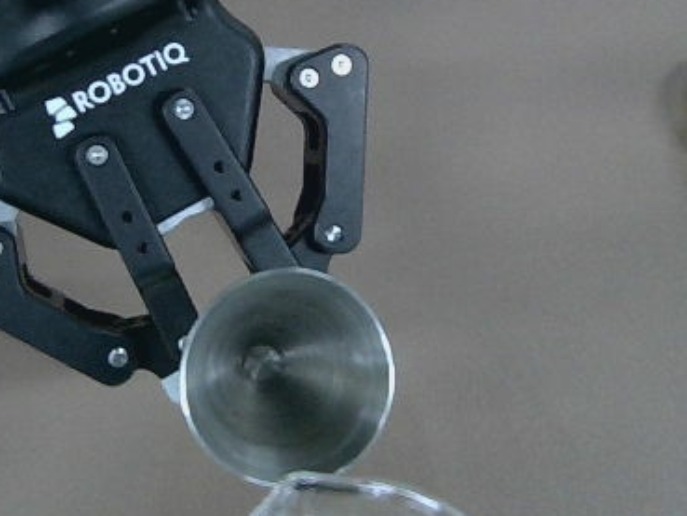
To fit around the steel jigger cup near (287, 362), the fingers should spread 5 centimetres.
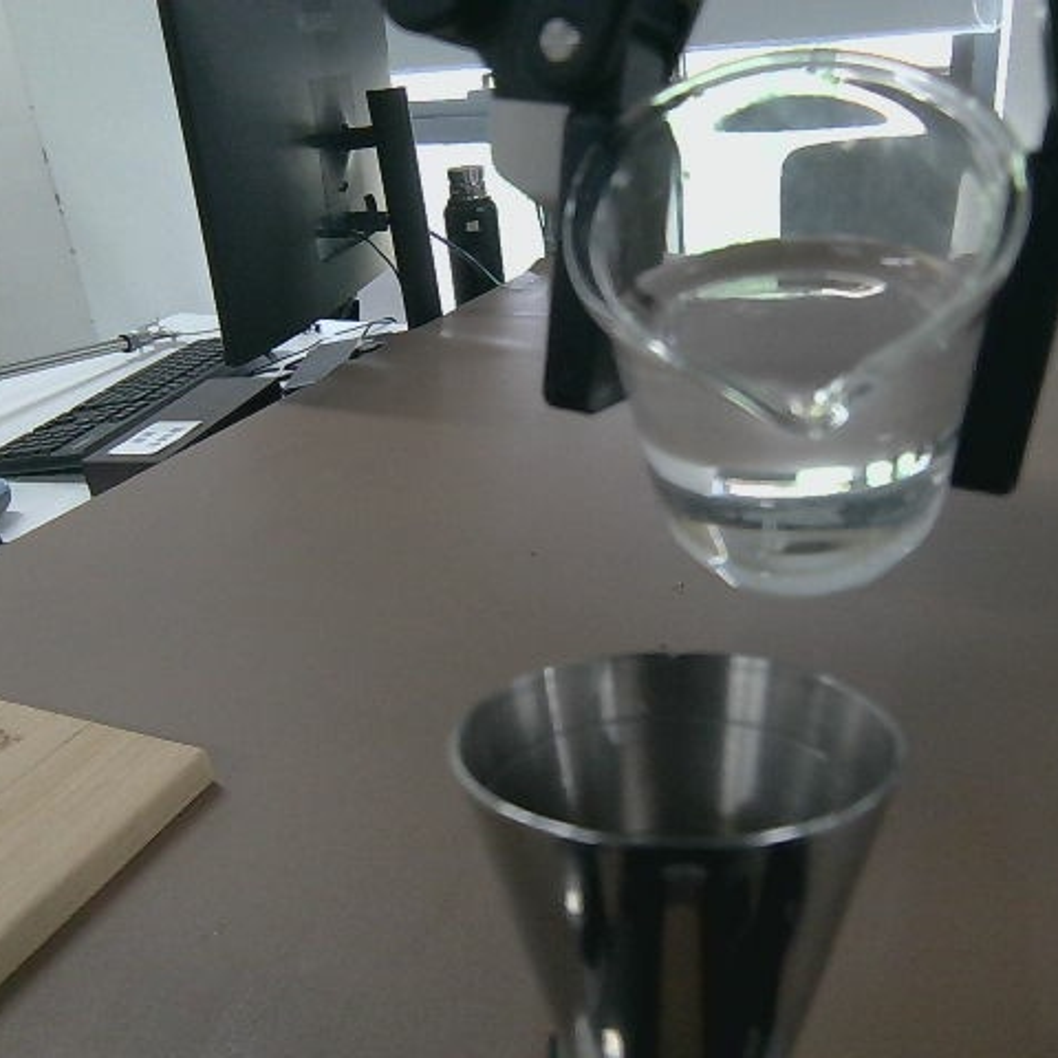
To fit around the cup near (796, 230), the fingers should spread 5 centimetres.
